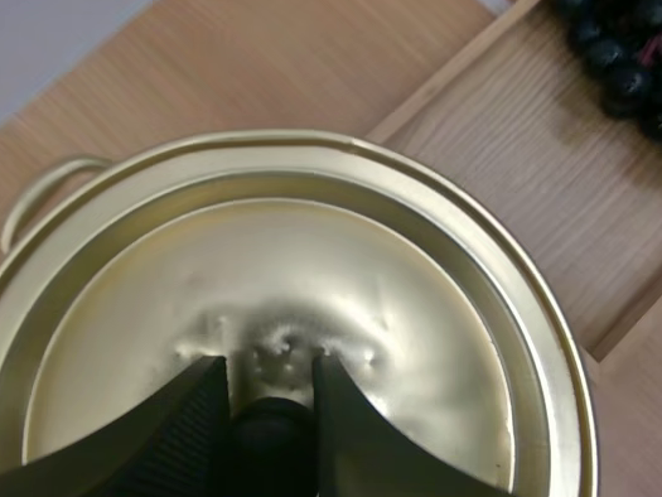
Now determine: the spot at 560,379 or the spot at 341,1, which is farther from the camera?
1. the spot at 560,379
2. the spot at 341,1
2
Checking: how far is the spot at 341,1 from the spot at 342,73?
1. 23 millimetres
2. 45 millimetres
2
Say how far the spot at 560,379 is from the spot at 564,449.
18 millimetres.
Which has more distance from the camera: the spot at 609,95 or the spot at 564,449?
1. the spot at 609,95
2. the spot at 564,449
1
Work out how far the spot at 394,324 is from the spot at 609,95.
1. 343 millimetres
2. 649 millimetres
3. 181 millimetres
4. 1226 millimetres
3
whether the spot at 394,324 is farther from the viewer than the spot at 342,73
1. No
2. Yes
1
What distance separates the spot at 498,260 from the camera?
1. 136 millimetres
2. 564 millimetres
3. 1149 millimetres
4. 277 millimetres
1
